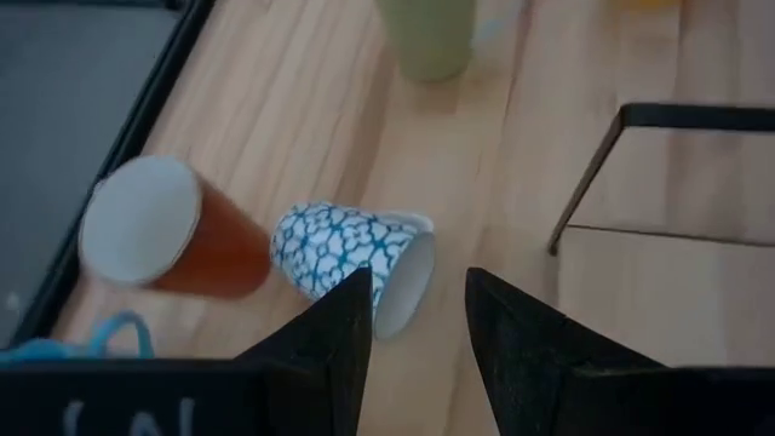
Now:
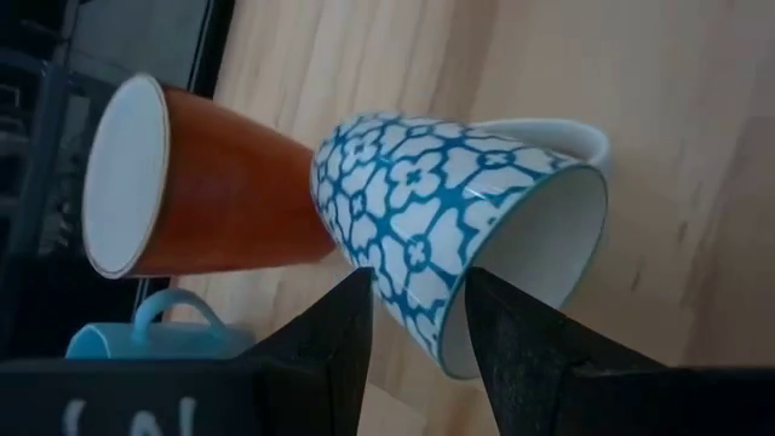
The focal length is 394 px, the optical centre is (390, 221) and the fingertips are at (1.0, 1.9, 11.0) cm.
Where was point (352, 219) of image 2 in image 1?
[319, 258]
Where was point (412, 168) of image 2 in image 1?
[355, 231]
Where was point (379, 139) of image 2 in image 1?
[330, 216]
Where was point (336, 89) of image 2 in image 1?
[261, 185]
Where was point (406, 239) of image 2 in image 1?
[358, 263]
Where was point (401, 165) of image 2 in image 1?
[348, 229]
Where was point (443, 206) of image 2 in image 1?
[376, 247]
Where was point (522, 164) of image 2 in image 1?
[406, 230]
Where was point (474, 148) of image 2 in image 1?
[382, 223]
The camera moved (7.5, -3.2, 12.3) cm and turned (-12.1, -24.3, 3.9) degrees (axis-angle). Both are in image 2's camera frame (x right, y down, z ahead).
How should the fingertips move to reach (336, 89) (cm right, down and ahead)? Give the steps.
In image 1: (261, 185)
Lens distortion: small
Corrected for the turn = (261, 185) rotated by (12.1, 24.3, -3.9) degrees = (426, 104)
Disparity in x = 426 - 336 = 90 px
Pixels from centre = 426 - 390 = 36 px
Depth = (focal length * move right - pixels from centre * move ahead) / disparity = (394 * 7.5 - 36 * 12.3) / 90 = (2955 - 442.8) / 90 = 2512.2 / 90 = 27.9 cm
Right of the camera = (x - centre x) * depth / focal length = (336 - 390) * 27.9 / 394 = -3.8 cm
Down from the camera = (y - centre y) * depth / focal length = (89 - 221) * 27.9 / 394 = -9.3 cm
From the fingertips = (right, down, depth) - fingertips = (-3.8, -9.3, 27.9) - (1.0, 1.9, 11.0) = (-4.8, -11.2, 16.9) cm
Between the fingers? no
